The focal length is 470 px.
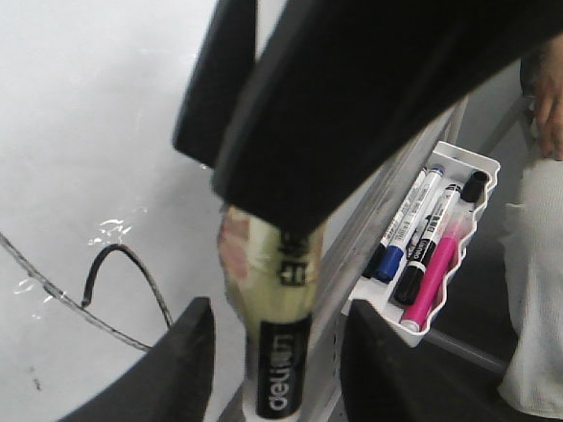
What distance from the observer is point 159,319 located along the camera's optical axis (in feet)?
0.59

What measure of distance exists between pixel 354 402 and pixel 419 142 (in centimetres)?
21.2

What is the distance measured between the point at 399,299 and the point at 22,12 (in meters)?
0.32

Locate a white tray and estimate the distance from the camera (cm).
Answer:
[414,336], 36.0 cm

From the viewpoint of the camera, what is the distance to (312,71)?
0.06 meters

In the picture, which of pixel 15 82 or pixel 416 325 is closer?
pixel 15 82

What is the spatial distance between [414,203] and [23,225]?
0.37 metres

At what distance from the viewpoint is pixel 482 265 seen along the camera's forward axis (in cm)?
108.4

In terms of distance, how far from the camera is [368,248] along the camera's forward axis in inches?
9.37

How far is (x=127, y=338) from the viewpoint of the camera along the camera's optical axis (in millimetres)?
172

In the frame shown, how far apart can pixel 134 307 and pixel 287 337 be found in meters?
0.10

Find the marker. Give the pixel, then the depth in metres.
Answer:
(279, 351), 0.098 metres

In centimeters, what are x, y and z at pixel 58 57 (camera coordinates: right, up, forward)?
(-8.0, 5.5, 16.9)

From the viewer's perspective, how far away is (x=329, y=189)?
72 mm

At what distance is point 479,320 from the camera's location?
3.401 feet

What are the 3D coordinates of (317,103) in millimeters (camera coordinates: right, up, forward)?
(5, 15, 66)

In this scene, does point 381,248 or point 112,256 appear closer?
point 112,256

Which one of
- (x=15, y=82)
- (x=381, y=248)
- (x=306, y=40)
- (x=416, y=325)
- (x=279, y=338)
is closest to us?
(x=306, y=40)

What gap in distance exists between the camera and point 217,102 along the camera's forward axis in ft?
0.33
